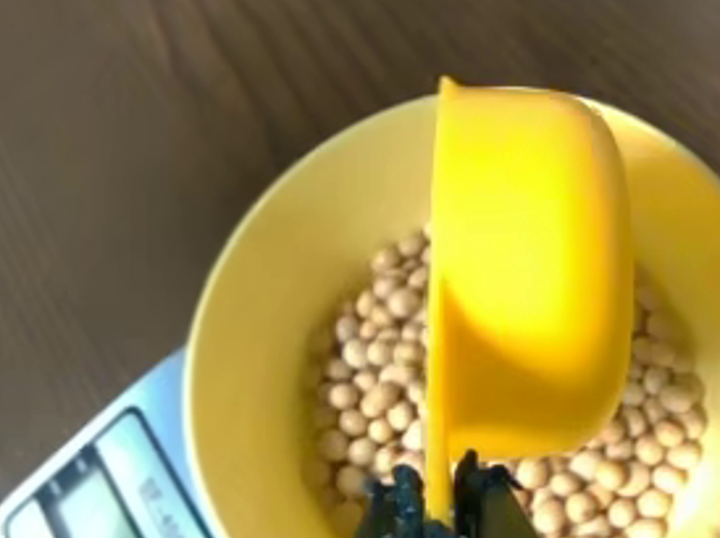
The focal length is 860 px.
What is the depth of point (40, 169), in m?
0.329
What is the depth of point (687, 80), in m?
0.275
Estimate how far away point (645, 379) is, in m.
0.190
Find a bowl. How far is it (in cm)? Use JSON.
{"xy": [345, 203], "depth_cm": 20.3}
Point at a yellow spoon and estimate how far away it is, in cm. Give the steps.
Position in the image: (532, 255)
Endpoints: (527, 454), (535, 92)
Apparent size = √((535 - 527)² + (454 - 92)²) = 362 px
Physical size ≈ 4.9 cm
Distance from the camera = focal length × physical size / apparent size = 860 × 4.9 / 362 = 11.6 cm
